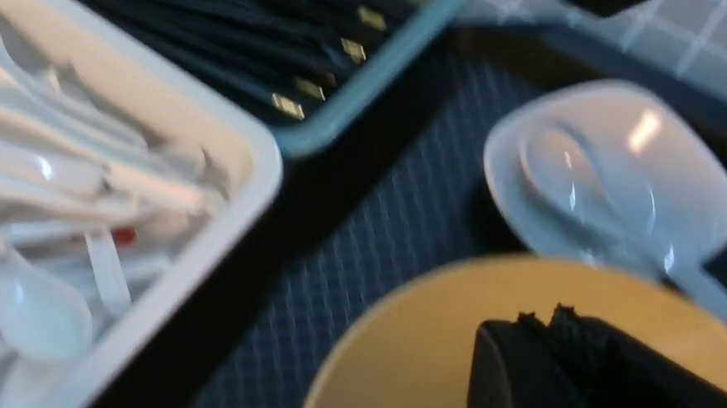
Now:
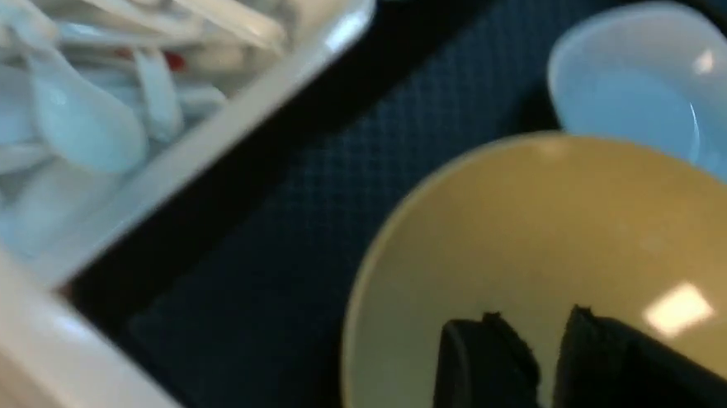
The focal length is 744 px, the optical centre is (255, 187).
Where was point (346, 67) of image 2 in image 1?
[293, 206]
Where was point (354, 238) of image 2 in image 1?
hidden
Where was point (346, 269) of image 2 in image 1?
hidden
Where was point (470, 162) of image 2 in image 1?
[394, 299]
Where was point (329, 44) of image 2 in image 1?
[243, 211]
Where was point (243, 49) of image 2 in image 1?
[185, 214]
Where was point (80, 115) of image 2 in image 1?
[35, 308]
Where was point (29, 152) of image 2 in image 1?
out of view
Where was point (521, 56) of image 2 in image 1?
[462, 166]
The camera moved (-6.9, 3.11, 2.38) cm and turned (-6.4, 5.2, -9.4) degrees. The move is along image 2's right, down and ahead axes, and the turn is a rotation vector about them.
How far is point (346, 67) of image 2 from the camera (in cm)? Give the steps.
Same point in image 1: (293, 206)
Lens distortion: small
Corrected for the turn = (293, 206) rotated by (6.4, -5.2, 9.4) degrees = (229, 123)
Parallax in x = 229 − 346 = -117 px
Pixels from centre = 229 − 255 = -26 px
Depth = (focal length × move right − pixels from centre × move ahead) / parallax = (744 × (-6.9) − (-26) × 2.38) / (-117) = (-5133.6 − (-61.88)) / (-117) = -5071.72 / (-117) = 43.3 cm
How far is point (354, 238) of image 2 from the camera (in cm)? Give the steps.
Same point in image 1: hidden, so can't triangulate
Depth ≈ 38.9 cm
